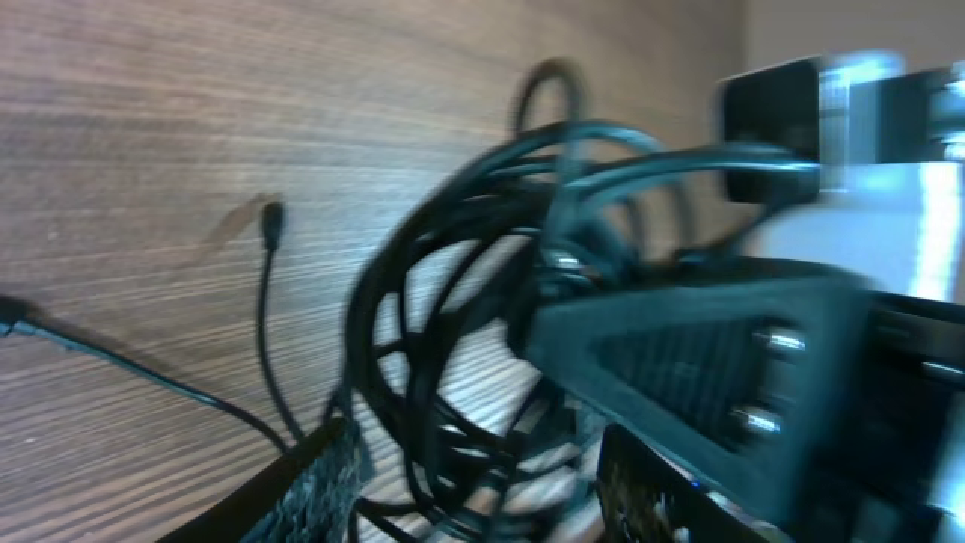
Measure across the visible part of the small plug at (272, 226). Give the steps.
True size ≈ 2.1 cm
Endpoints: (272, 202), (272, 251)
Size in pixels = 251 - 202 = 49 px
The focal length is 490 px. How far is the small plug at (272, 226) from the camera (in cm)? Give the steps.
Distance from the camera = focal length · true size / size in pixels = 490 · 2.1 / 49 = 21.0 cm
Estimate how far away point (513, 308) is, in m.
0.12
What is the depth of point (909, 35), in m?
0.63
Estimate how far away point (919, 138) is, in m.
0.13
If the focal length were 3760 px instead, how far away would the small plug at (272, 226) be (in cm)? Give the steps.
Distance from the camera = focal length · true size / size in pixels = 3760 · 2.1 / 49 = 161.1 cm
